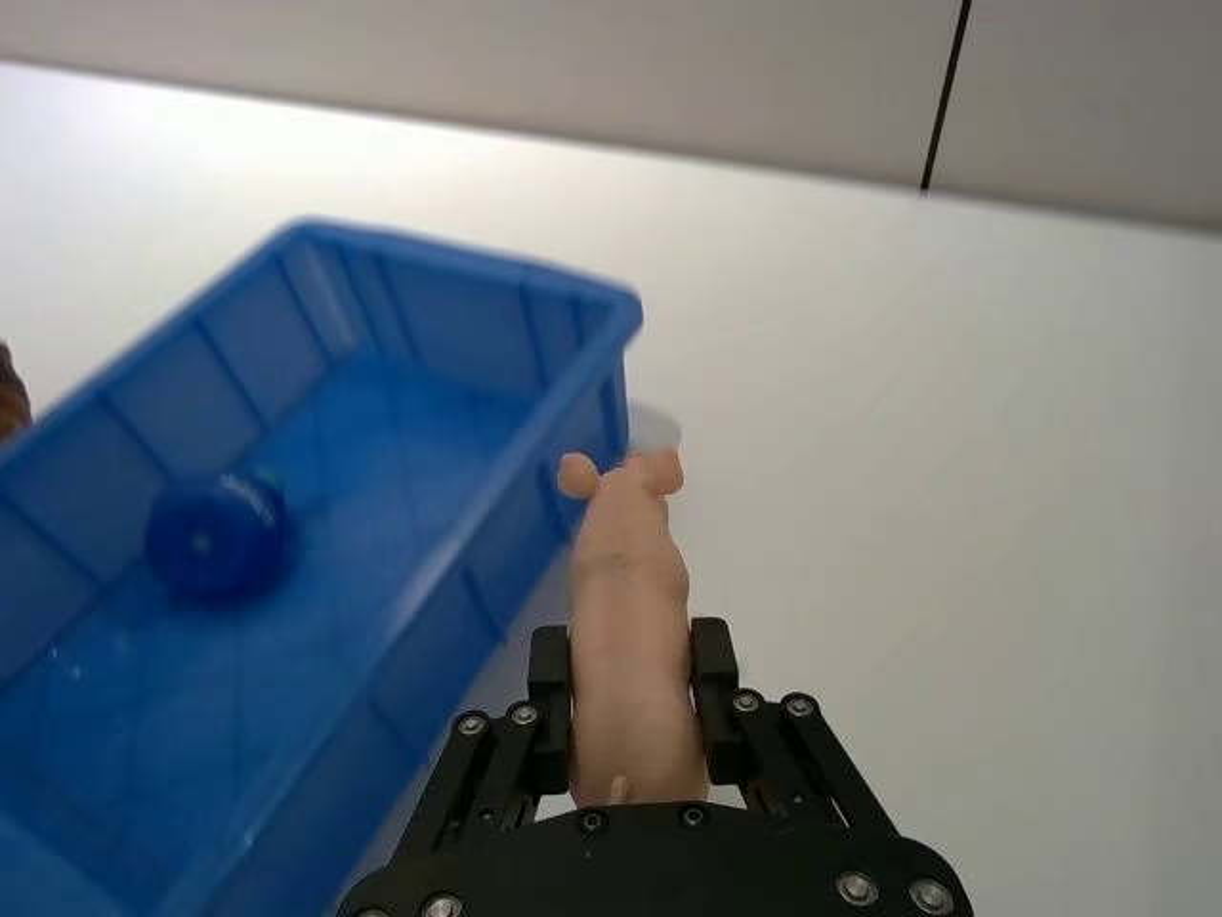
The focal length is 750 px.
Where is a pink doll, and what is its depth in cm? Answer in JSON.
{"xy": [621, 554], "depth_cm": 17.0}
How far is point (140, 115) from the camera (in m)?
0.618
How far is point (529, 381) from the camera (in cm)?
33.5
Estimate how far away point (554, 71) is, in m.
0.490
